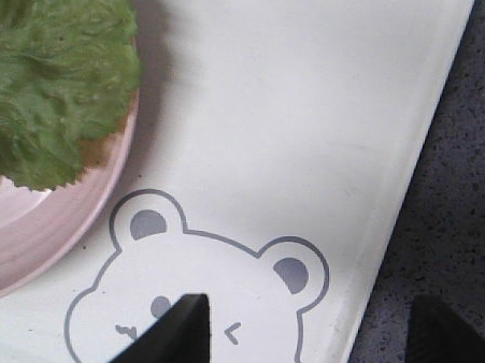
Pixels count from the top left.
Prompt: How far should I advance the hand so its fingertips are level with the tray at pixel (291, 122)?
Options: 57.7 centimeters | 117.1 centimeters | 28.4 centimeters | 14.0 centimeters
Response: 14.0 centimeters

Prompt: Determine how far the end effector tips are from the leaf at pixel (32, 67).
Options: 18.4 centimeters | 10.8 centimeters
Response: 18.4 centimeters

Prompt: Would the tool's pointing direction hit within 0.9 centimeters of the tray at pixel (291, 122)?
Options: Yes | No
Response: No

